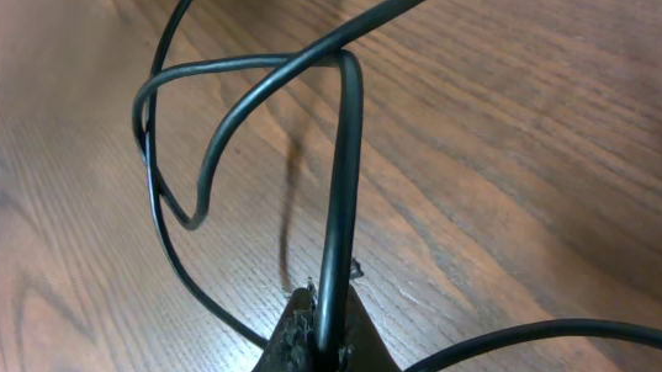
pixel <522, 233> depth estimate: 6.9 in.
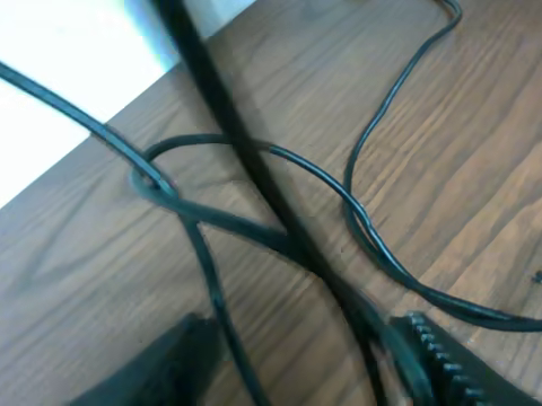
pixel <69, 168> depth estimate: 13.2 in.
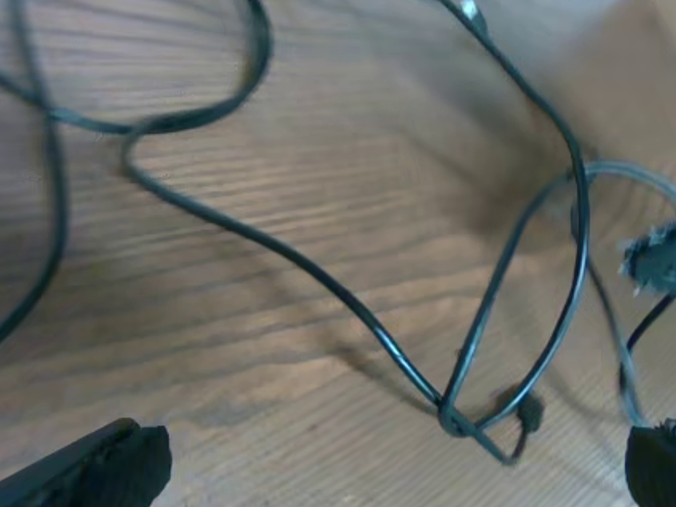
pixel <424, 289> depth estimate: 12.3 in.
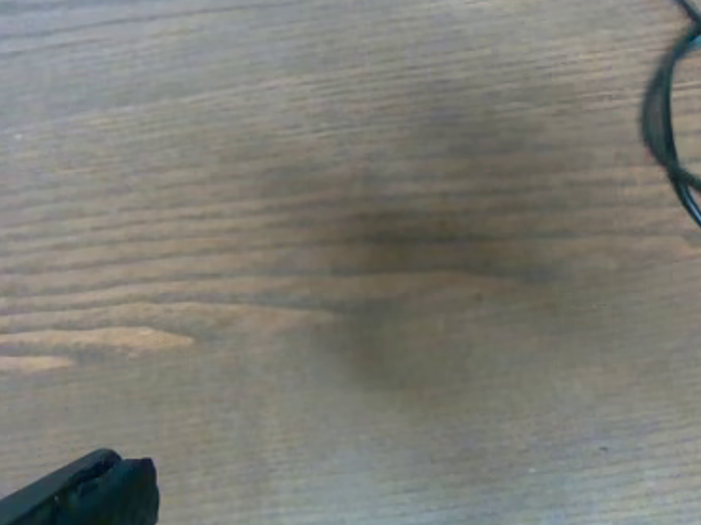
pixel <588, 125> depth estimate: 11.9 in.
